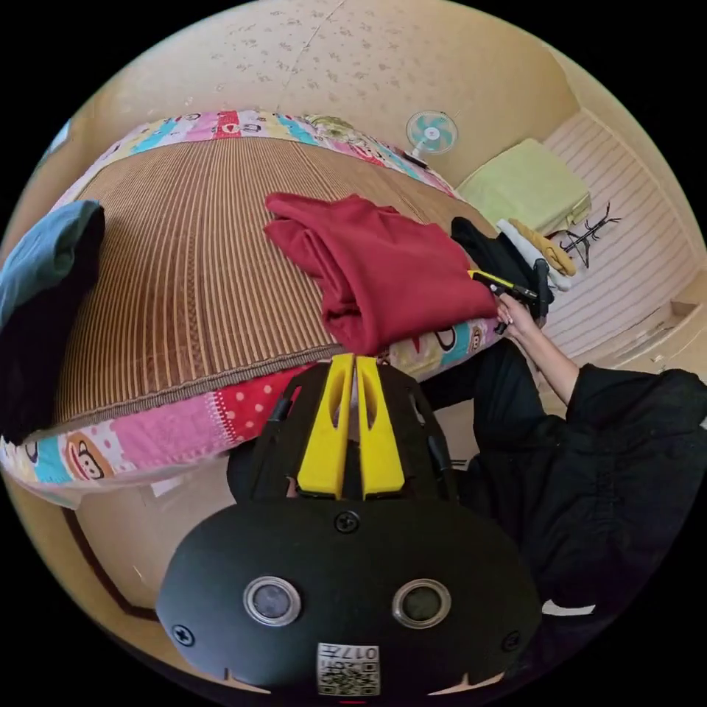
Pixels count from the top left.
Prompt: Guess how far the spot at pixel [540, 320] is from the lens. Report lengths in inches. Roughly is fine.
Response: 31 in

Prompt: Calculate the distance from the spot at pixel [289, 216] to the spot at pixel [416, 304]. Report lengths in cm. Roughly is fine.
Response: 22 cm

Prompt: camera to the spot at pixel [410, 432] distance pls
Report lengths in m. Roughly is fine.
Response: 0.08 m

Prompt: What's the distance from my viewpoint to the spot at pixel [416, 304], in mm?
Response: 274 mm

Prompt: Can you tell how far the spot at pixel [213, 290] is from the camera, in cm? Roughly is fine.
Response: 20 cm

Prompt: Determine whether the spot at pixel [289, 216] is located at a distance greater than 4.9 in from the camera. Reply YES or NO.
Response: YES

